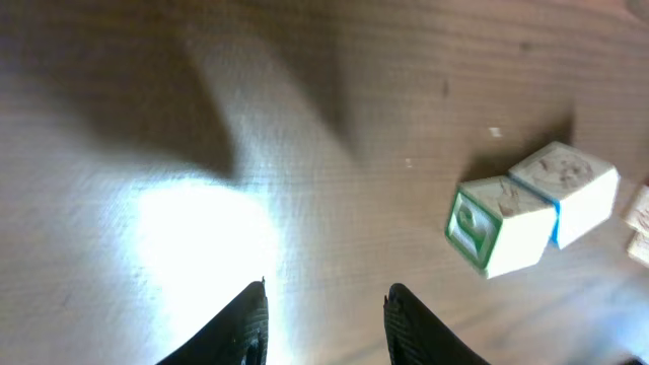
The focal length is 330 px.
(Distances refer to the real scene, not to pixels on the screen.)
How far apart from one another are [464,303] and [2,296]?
0.727ft

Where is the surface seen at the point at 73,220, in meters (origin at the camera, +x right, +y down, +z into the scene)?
(-0.077, 0.011, 0.099)

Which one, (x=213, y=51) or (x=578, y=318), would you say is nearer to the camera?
(x=213, y=51)

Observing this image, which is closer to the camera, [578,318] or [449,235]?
[449,235]

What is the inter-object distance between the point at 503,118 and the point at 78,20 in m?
0.15

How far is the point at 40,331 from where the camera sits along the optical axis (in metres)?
0.11

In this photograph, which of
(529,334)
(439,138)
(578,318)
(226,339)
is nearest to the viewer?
(226,339)

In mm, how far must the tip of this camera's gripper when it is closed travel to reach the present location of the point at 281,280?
50

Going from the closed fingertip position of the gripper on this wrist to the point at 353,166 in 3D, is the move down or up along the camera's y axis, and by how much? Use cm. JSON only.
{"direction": "up", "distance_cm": 4.0}

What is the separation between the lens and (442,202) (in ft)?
0.51

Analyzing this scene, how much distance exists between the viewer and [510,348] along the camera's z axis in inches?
10.80

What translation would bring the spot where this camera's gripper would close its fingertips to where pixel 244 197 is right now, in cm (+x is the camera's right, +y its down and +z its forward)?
(-2.8, -2.9, 2.1)

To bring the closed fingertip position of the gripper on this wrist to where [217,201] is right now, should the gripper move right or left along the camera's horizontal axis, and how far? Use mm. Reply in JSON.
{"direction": "left", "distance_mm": 37}

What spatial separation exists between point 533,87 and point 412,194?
70 mm

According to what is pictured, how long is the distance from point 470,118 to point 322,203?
71 mm

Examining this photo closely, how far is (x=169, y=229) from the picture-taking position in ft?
0.36

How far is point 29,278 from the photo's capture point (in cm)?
10.2

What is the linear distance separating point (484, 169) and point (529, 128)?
2.8cm

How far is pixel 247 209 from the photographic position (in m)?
0.12

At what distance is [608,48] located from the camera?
147mm

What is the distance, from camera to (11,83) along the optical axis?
79 millimetres

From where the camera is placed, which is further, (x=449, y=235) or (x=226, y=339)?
(x=449, y=235)

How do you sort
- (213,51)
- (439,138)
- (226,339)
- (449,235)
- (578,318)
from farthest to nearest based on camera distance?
(578,318), (449,235), (439,138), (213,51), (226,339)

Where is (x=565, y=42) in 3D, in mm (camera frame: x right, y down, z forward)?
(99, -59, 136)

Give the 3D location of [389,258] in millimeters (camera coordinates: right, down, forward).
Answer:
(31, 36, 160)

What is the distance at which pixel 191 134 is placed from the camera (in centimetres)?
9.9
